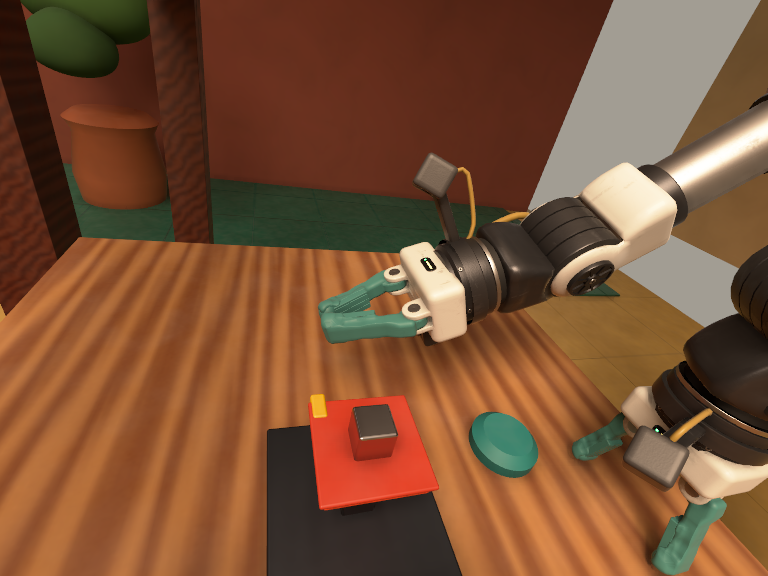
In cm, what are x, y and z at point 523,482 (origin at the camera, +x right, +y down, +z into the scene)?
(11.7, 16.3, 30.8)

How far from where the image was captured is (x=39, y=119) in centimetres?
100.3

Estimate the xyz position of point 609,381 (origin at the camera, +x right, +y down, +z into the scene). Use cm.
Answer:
(105.0, 43.5, 171.5)

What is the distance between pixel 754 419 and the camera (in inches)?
8.43

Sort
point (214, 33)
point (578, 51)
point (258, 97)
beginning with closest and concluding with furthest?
point (214, 33), point (258, 97), point (578, 51)

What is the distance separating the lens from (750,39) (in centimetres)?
354.4

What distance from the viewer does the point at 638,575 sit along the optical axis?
0.263 metres

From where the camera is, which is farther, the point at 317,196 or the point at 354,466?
the point at 317,196

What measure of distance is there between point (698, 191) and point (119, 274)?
0.572 metres

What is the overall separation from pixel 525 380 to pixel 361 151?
9.731 feet

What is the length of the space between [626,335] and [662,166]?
2.204m

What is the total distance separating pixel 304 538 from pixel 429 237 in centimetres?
257.4

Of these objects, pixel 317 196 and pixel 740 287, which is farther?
pixel 317 196

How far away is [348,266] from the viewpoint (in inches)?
22.16

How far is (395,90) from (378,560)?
317.0 centimetres

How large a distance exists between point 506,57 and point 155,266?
3349 millimetres

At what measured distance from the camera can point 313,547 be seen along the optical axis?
0.764 ft

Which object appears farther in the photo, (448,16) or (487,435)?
(448,16)

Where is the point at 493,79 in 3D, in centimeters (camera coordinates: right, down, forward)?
(90.2, -171.8, 303.5)

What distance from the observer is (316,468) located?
8.27 inches

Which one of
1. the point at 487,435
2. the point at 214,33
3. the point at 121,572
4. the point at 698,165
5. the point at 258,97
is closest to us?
the point at 121,572

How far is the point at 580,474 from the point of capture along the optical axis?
0.326 metres

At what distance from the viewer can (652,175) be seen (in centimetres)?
26.8
